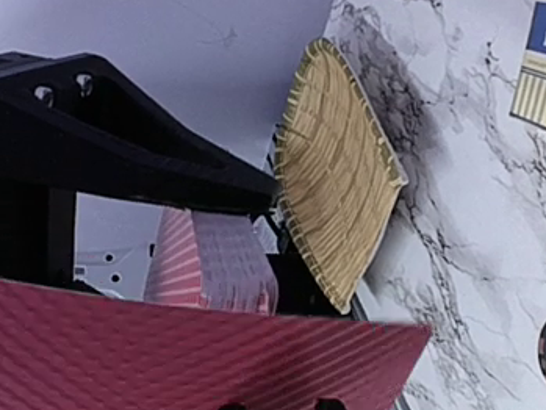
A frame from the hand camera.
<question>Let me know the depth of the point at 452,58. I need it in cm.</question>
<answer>32.0 centimetres</answer>
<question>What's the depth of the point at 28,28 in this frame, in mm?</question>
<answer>499 millimetres</answer>
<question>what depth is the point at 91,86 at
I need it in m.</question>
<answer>0.146 metres</answer>
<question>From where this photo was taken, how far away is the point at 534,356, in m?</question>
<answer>0.242 metres</answer>
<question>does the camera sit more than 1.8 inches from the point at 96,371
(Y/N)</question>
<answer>Y</answer>
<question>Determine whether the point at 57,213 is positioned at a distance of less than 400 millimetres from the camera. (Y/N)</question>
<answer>Y</answer>
